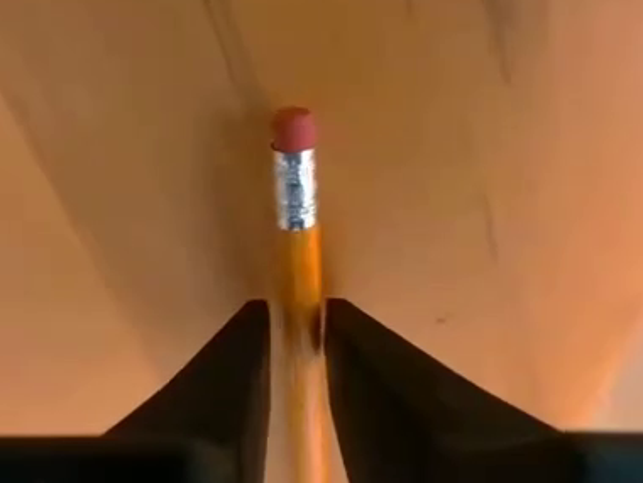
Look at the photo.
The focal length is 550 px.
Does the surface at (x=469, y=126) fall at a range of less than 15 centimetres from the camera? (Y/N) Y.
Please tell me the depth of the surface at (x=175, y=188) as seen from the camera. Roughly 9.7 centimetres from the viewpoint.
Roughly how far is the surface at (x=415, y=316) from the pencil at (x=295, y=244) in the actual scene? Straight line: 3.5 centimetres.
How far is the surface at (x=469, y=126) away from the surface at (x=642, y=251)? I'd say 4.9 centimetres.
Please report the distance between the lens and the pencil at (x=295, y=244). 10.1 centimetres or so.
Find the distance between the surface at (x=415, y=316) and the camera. About 12.1 centimetres from the camera.
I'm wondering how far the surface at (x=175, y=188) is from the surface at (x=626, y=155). About 8.3 centimetres apart.
